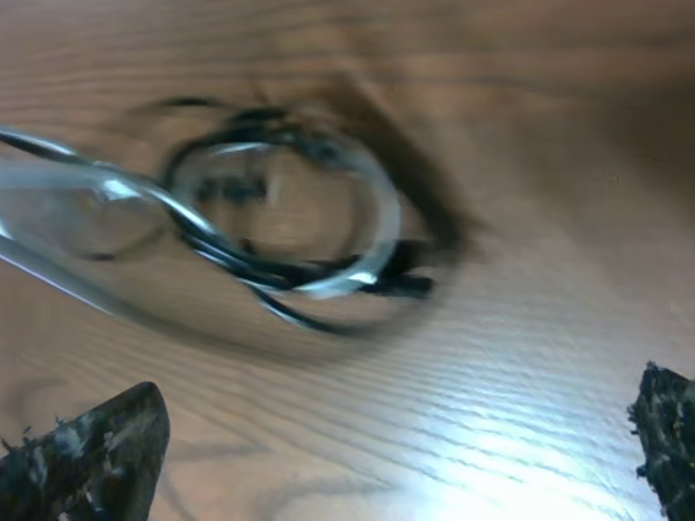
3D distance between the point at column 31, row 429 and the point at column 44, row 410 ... 28 mm
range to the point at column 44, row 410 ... 410 mm
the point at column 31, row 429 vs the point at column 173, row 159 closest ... the point at column 173, row 159
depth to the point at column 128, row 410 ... 88 mm
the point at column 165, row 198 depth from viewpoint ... 322 mm
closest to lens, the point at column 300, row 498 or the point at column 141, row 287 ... the point at column 300, row 498
